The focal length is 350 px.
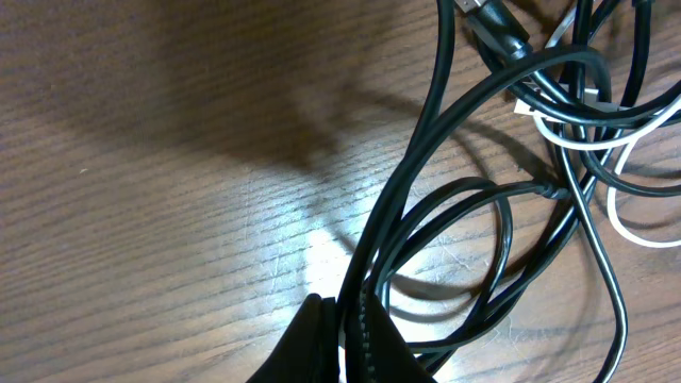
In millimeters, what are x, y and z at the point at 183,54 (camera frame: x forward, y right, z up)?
(118, -55, 47)

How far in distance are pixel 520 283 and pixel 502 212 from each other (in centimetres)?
3.9

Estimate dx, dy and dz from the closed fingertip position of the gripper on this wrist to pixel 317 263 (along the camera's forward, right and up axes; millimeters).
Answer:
(55, -10, 3)

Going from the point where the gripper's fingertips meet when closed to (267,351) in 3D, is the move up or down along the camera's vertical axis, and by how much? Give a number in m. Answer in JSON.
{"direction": "down", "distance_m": 0.041}

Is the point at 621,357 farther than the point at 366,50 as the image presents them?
Yes

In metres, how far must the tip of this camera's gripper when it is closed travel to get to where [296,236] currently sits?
0.06

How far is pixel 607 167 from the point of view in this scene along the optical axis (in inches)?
6.03

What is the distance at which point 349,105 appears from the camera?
13.1cm

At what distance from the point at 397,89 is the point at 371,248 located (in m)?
0.07

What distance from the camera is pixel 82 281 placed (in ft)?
0.45

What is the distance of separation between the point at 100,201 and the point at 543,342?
220 mm

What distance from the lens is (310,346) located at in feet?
0.22

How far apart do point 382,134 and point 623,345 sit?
0.601 ft

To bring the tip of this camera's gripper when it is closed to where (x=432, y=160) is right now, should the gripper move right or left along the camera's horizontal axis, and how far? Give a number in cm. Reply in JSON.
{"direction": "right", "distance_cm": 3.8}

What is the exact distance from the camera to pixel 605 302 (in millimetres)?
181

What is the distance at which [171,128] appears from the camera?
125 mm

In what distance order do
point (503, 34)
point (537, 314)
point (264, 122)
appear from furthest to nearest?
point (537, 314), point (264, 122), point (503, 34)

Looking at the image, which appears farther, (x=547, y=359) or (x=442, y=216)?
(x=547, y=359)

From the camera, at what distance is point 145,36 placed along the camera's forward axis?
115 millimetres

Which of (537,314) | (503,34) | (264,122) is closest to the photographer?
(503,34)

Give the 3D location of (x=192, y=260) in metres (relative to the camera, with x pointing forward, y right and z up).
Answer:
(0.142, -0.062, -0.028)

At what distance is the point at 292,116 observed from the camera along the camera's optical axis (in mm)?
129

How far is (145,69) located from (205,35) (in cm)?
2.4

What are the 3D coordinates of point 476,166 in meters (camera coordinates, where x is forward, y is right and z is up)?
(0.147, 0.056, 0.011)

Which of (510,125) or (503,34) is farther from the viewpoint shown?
(510,125)

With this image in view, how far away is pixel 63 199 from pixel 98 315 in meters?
0.05

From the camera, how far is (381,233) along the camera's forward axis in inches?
3.94
